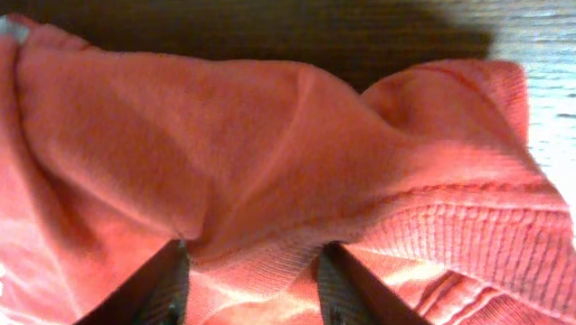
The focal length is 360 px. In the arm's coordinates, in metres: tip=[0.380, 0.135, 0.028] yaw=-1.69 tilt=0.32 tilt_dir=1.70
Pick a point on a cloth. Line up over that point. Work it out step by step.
Cloth: at (101, 154)
Going straight down, the gripper lands at: (252, 258)
Gap right in the picture ~ -0.040 m
Gap up in the picture ~ 0.025 m
Picture right, in the arm's axes = (cos(yaw), sin(yaw)) = (cos(-1.69), sin(-1.69)) = (-0.119, -0.993)
Picture up, in the arm's axes = (-sin(yaw), cos(yaw)) = (0.993, -0.119)
Move = gap right * picture right + gap up * picture up = -0.040 * (-0.119, -0.993) + 0.025 * (0.993, -0.119) = (0.030, 0.037) m
Goal = tip + move = (0.380, 0.135) + (0.030, 0.037) = (0.410, 0.172) m
Distance to move = sqrt(0.030**2 + 0.037**2) = 0.048 m
Lined up already (within 0.02 m)? 0.048 >= 0.02, so no
